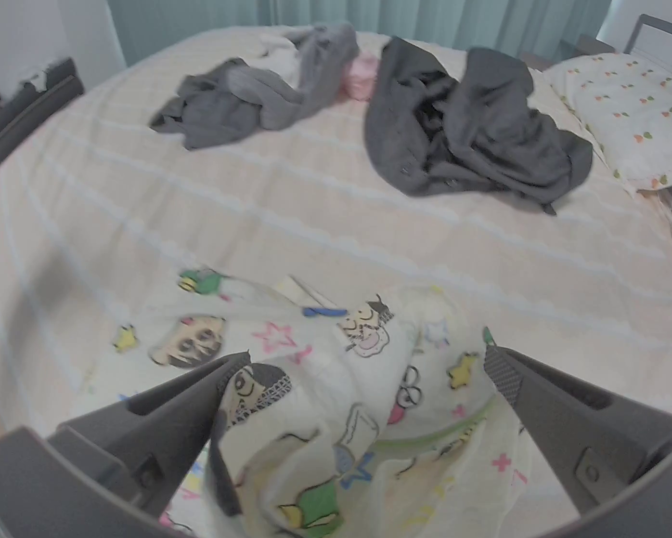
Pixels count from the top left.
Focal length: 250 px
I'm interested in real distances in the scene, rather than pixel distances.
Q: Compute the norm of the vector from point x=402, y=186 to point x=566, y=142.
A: around 21 cm
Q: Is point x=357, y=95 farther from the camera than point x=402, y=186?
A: yes
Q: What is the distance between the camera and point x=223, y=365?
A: around 9 cm
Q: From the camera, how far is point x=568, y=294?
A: around 19 cm
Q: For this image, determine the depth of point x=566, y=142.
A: around 19 cm
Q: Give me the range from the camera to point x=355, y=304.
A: around 20 cm
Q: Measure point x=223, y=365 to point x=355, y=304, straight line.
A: around 13 cm
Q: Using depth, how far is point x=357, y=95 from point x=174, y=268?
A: around 39 cm
